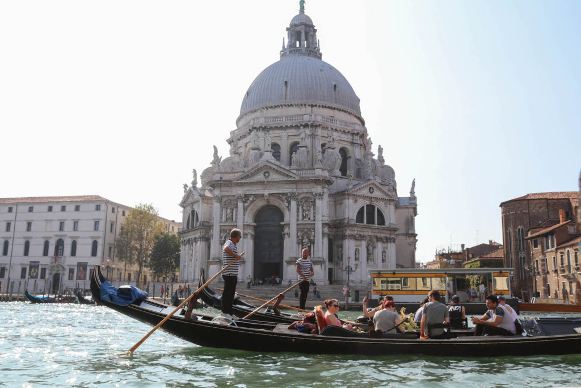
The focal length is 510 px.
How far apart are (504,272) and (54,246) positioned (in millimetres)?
42200

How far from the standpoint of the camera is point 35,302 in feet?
113

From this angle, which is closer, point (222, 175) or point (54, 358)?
point (54, 358)

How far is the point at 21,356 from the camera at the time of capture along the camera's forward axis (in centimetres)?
939

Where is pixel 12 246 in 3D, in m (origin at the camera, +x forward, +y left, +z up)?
(50.84, 27.56, -5.24)

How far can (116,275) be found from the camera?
52.8m

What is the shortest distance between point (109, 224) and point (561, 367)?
48.4 meters

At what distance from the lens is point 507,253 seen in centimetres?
4056

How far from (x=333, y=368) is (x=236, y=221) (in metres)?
28.6

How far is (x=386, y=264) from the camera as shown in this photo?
128 feet

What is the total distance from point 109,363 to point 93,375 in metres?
1.10

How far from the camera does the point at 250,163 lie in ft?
130

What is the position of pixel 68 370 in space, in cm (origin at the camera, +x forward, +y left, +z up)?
(806, 349, -277)

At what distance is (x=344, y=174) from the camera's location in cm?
4247

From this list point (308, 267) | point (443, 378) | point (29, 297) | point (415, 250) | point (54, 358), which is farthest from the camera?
point (415, 250)

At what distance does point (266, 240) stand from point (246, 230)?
179 cm

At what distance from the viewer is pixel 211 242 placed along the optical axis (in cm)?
3712

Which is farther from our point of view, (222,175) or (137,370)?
(222,175)

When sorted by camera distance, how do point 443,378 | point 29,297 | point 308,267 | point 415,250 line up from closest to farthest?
1. point 443,378
2. point 308,267
3. point 29,297
4. point 415,250

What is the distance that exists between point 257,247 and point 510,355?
29.0m

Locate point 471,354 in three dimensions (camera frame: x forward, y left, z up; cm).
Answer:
(879, -311, -275)

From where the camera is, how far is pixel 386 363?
8703 mm

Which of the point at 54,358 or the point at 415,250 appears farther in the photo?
the point at 415,250
